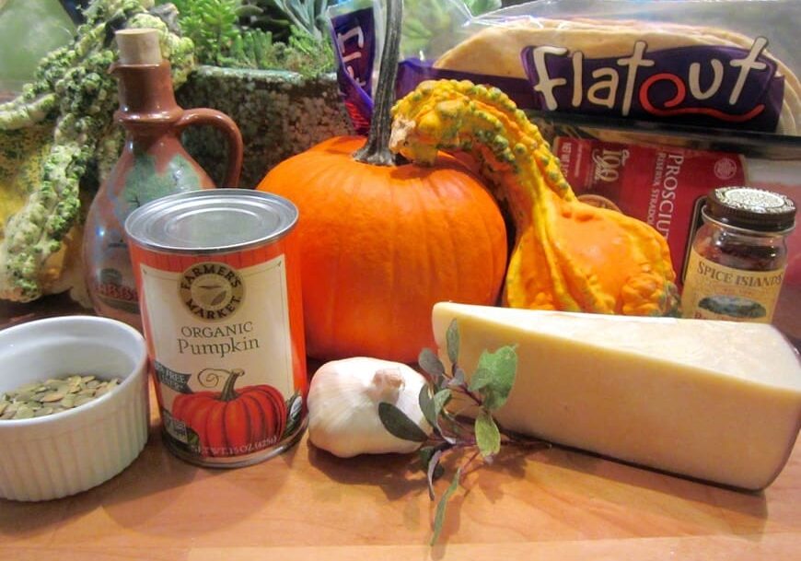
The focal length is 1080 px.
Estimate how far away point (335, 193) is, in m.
0.557
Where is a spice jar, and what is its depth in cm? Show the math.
Location: (738, 255)
Edge pixels: (716, 319), (761, 189)
Size in the image = √((761 - 716)² + (319 - 189)²) = 138 px
Actual size ≈ 6.9 cm
Depth = focal length · actual size / size in the image = 1080 · 6.9 / 138 = 54.0 cm
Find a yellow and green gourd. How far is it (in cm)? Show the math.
Location: (539, 207)
Edge pixels: (418, 88), (655, 315)
Size in the image = √((655 - 418)² + (315 - 88)²) = 328 px
Actual size ≈ 17.3 cm
Depth = focal length · actual size / size in the image = 1080 · 17.3 / 328 = 57.0 cm
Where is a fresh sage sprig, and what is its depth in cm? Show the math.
Location: (452, 419)
Edge pixels: (432, 544), (481, 353)
Size in the image = √((481 - 432)² + (544 - 353)²) = 197 px
Actual size ≈ 9.0 cm
Depth = focal length · actual size / size in the image = 1080 · 9.0 / 197 = 49.3 cm
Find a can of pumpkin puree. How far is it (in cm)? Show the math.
Location: (222, 321)
Edge pixels: (205, 192), (241, 465)
Size in the image = √((241 - 205)² + (465 - 192)²) = 275 px
Actual size ≈ 12.4 cm
Depth = focal length · actual size / size in the image = 1080 · 12.4 / 275 = 48.7 cm
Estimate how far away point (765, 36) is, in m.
0.580
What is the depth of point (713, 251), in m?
0.551
